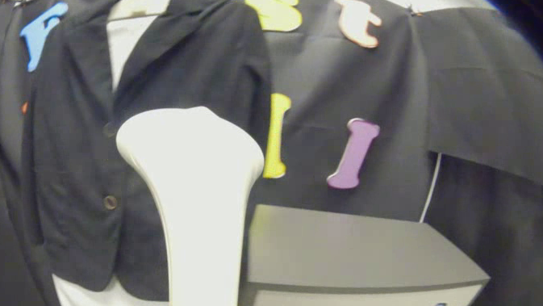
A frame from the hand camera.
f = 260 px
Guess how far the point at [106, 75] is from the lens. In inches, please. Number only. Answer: 12.7
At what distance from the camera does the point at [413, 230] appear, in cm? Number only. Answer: 56.9
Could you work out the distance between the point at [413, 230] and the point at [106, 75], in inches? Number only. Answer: 29.3
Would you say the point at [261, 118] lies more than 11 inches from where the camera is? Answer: Yes.
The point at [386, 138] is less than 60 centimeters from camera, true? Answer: No.
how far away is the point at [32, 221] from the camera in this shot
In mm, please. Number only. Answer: 300
